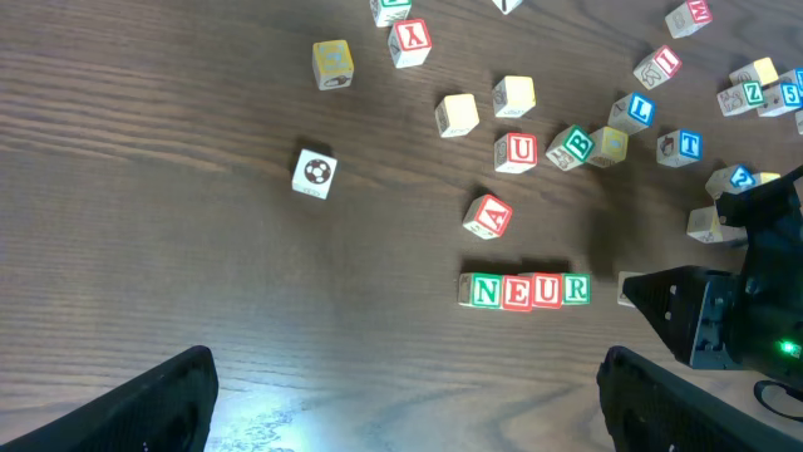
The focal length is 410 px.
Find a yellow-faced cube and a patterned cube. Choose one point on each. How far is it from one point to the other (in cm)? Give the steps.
Yellow-faced cube: pixel (333, 63), depth ~ 35.5 cm
Patterned cube: pixel (517, 145), depth ~ 38.8 cm
Difference in the image plane ~ 18.2 cm
Depth difference = 38.8 - 35.5 = 3.3 cm
Distance = sqrt(difference in the image plane**2 + depth difference**2) = sqrt(18.2**2 + 3.3**2) = 18.5 cm
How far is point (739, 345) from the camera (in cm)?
26.7
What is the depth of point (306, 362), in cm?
34.1
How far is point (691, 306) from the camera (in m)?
0.280
